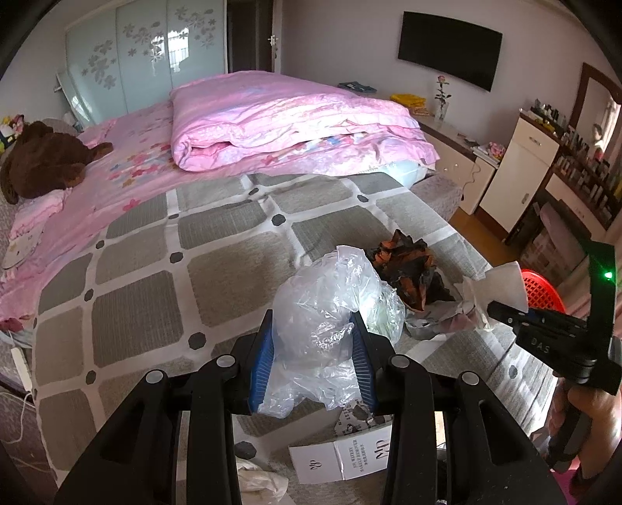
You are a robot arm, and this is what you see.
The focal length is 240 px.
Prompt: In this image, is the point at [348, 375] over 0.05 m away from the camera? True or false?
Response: True.

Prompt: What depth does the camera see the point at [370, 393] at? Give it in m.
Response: Around 0.067 m.

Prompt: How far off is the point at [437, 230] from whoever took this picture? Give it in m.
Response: Around 0.298 m.

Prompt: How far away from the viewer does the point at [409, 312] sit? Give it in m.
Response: Around 0.191 m.

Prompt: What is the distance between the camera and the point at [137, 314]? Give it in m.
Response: Around 0.186 m.

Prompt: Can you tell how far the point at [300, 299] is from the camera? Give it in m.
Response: Around 0.112 m.

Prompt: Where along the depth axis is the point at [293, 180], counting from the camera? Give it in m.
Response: Around 0.359 m.

